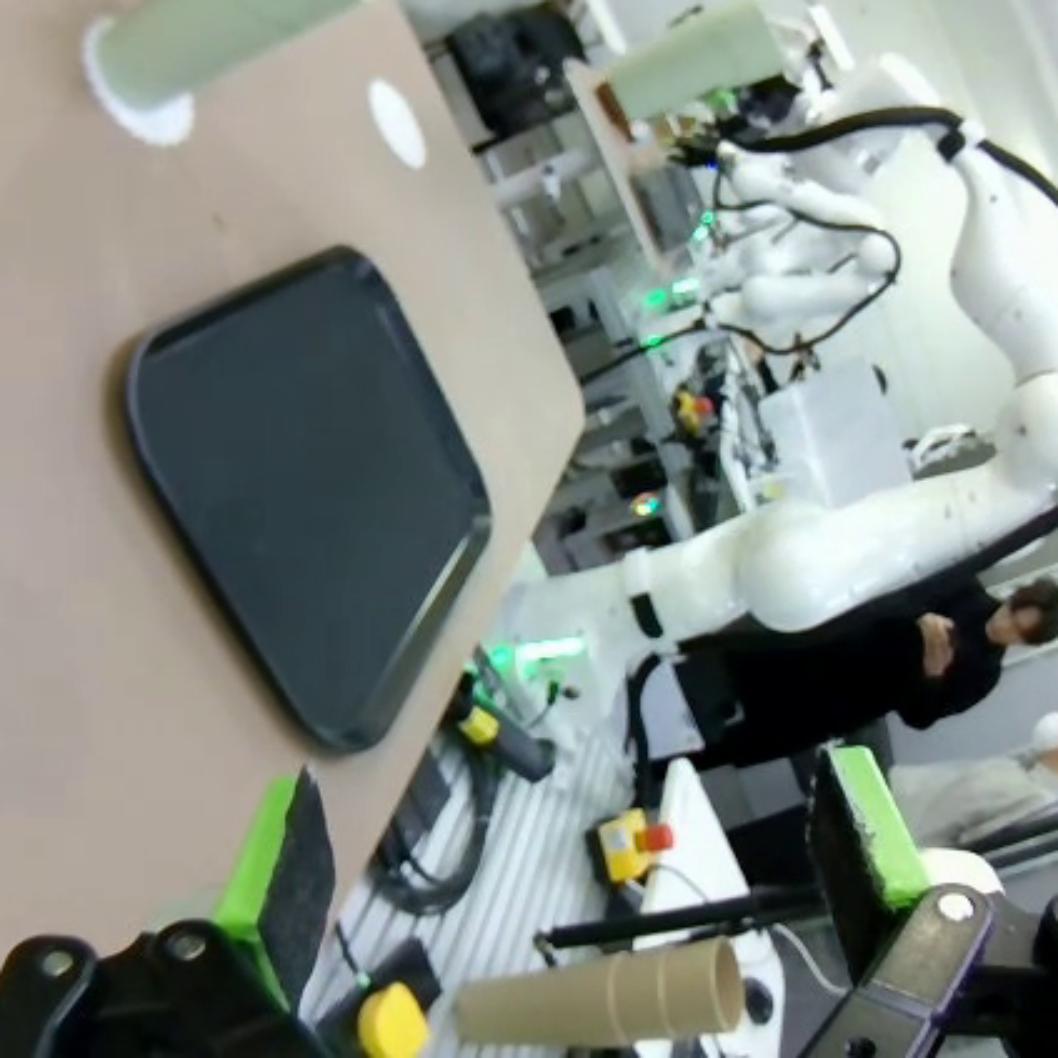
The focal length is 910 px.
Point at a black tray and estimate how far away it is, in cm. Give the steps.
Pixel: (308, 463)
Endpoints: (225, 298), (416, 678)
Apparent size = √((416 − 225)² + (678 − 298)²) = 425 px
Real size ≈ 26.5 cm
Depth = focal length × real size / apparent size = 910 × 26.5 / 425 = 56.7 cm
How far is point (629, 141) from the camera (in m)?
2.35
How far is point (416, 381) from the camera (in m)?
0.73
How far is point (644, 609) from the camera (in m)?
1.01
